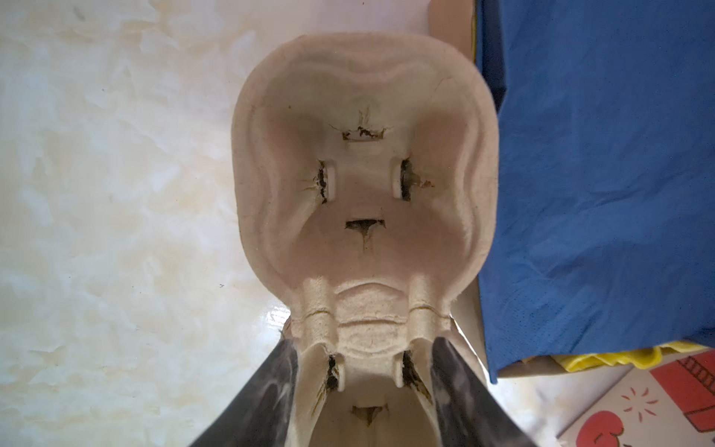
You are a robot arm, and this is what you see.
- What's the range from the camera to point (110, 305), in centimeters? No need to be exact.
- About 18 centimeters from the camera.
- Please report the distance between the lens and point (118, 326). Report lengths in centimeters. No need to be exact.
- Around 19 centimeters.
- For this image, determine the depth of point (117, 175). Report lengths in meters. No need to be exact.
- The depth is 0.16 meters.
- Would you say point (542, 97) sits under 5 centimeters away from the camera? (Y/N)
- N
